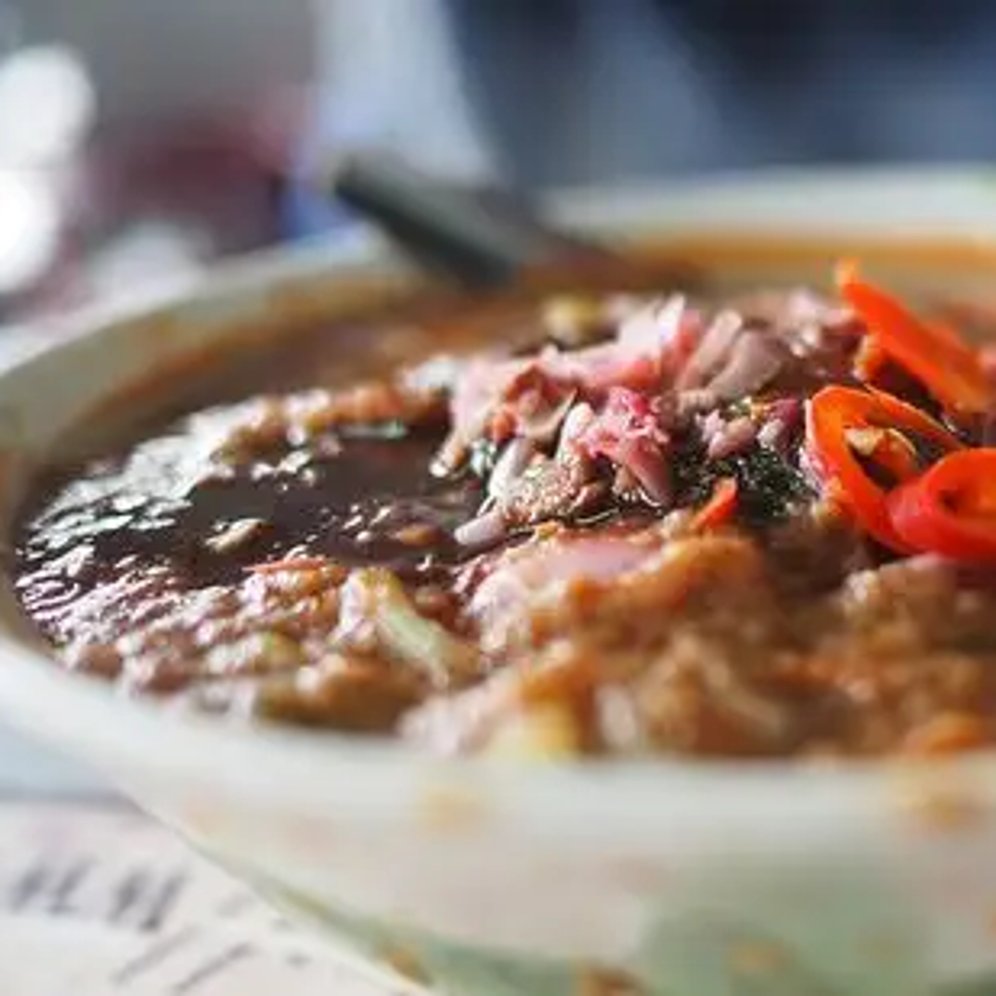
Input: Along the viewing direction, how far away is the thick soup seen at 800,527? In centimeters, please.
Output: ~28.4 centimeters
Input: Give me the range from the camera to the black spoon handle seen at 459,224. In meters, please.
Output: ~0.392 meters
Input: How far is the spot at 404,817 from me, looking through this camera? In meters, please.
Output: ~0.228 meters
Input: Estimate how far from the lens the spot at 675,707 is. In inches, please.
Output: ~9.8 inches
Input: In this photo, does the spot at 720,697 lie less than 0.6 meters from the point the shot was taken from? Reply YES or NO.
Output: YES
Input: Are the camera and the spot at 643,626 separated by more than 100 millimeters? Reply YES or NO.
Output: YES
